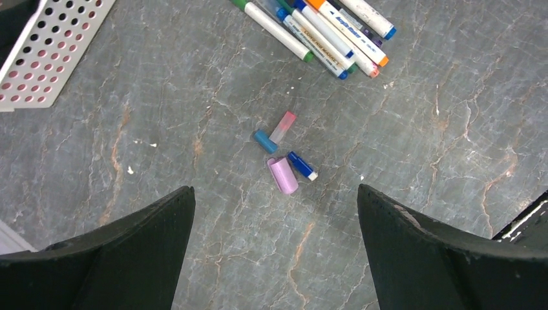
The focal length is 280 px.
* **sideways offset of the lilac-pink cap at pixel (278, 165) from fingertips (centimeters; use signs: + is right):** +0.3
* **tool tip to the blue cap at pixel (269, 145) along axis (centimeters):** 13.3
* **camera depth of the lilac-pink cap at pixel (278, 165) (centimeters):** 31.3
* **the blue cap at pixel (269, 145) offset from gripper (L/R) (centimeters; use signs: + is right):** -0.8
